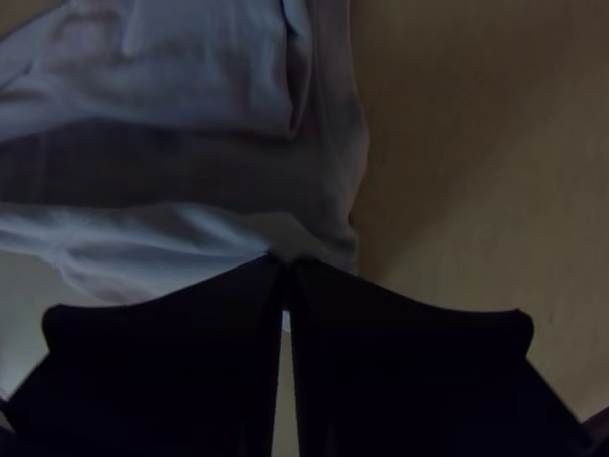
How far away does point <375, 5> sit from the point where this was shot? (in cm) 17.0 cm.
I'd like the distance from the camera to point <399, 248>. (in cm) 21.2 cm.
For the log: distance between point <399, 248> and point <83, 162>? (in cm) 21.5 cm.
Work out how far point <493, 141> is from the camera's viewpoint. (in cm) 18.5 cm.
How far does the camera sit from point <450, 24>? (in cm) 16.7 cm.
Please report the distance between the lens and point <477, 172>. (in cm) 19.2 cm.
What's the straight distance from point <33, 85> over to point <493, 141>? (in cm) 31.5 cm.
